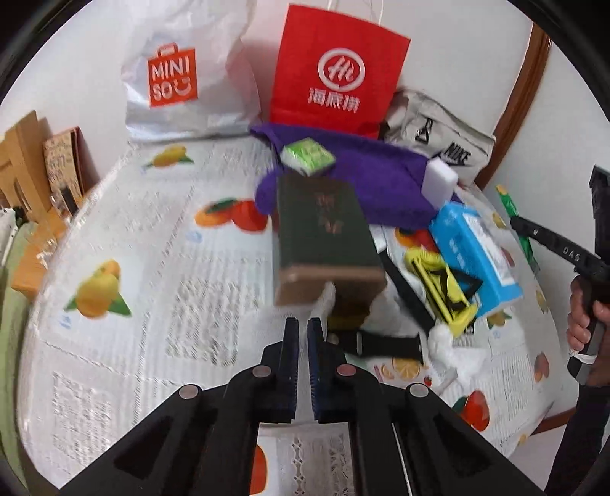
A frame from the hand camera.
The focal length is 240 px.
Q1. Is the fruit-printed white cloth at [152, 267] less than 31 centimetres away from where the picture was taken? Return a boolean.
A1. true

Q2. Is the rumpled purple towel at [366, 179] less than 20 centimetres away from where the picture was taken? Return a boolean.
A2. false

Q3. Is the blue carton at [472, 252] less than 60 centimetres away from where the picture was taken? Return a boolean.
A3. true

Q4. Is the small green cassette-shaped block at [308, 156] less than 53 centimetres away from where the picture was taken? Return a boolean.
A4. true

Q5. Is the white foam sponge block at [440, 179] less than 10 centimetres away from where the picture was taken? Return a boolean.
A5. false

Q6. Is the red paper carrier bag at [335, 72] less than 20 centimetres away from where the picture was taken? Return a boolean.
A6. false

